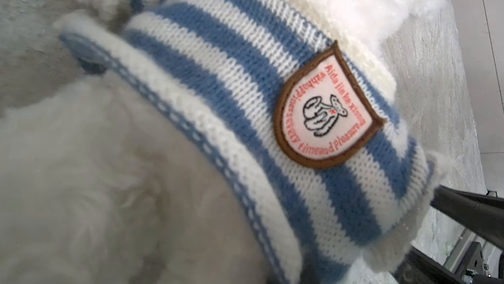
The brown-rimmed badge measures 3 cm across.
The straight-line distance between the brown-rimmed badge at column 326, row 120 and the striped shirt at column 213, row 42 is 4 cm.
